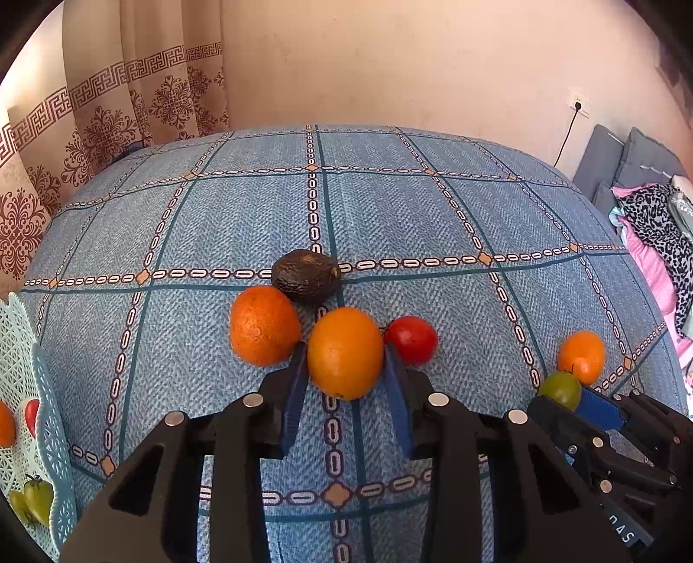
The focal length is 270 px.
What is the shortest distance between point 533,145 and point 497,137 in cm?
21.5

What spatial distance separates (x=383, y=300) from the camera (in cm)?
15.5

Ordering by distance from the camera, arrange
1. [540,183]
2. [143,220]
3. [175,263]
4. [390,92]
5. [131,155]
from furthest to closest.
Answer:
[390,92]
[131,155]
[540,183]
[143,220]
[175,263]

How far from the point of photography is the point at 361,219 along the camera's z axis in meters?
0.194

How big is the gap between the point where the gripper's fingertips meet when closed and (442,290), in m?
0.078

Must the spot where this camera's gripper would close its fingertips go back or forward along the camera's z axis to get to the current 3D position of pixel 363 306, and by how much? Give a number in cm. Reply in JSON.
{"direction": "forward", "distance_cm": 2.2}

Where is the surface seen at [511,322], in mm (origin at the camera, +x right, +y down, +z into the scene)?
(111, 25, 149)

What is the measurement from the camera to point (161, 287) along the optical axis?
144 mm

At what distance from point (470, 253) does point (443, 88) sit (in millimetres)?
918

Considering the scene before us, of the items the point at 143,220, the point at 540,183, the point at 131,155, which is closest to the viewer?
the point at 143,220

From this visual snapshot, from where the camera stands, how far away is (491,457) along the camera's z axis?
0.206 feet

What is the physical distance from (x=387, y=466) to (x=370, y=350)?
0.187ft

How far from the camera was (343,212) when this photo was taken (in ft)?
0.649

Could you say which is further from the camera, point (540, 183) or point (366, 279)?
point (540, 183)

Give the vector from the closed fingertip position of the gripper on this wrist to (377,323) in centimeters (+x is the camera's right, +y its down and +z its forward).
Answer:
(1.9, -1.3, 1.5)

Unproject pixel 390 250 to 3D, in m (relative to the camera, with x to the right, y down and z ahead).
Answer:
(0.032, -0.023, 0.178)

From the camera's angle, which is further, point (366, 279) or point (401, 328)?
point (366, 279)

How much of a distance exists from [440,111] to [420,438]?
1.065 meters

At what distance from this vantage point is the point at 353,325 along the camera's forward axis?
11.1cm

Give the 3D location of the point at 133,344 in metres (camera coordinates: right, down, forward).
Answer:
(-0.125, 0.036, 0.120)

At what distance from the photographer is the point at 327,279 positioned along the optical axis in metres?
0.137

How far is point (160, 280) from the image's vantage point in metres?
0.147

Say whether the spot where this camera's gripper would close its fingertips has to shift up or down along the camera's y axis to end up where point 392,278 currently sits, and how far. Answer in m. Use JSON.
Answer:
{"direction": "up", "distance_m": 0.039}

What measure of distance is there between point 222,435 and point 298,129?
0.367 meters

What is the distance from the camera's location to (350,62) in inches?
26.08

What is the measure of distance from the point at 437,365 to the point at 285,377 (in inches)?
3.25

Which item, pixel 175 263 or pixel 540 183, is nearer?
pixel 175 263
